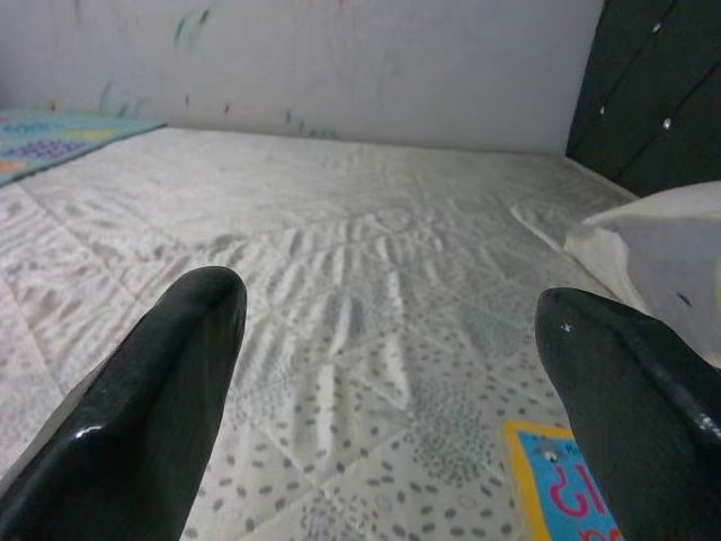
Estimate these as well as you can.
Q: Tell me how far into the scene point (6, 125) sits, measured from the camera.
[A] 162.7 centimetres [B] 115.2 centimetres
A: B
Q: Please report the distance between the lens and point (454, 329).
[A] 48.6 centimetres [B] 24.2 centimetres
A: A
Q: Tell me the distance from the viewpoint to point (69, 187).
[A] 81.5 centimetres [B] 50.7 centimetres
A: A
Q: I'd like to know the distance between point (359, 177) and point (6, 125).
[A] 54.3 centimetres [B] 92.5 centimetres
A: B
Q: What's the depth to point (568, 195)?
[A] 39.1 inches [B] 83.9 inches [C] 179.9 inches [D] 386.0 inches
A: A
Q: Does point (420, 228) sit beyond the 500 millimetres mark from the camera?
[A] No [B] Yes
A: B
